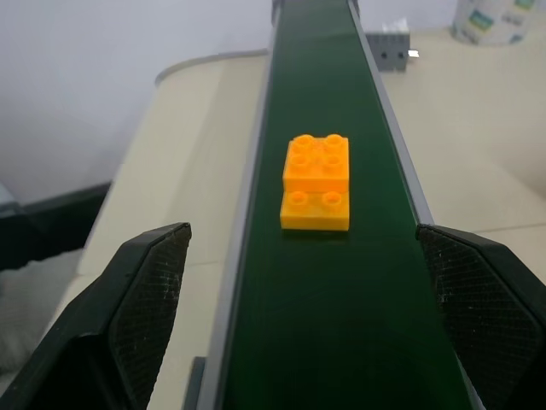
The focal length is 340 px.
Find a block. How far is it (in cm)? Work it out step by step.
Position in the image: (316, 182)
Edge pixels: (285, 163), (348, 163)
Span in pixels = 348 - 285 = 63 px
Physical span ≈ 2.8 cm
Distance = focal length · physical span / span in pixels = 340 · 2.8 / 63 = 15.1 cm
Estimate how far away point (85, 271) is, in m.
0.249
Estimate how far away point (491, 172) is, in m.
0.265
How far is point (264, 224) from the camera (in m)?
0.151
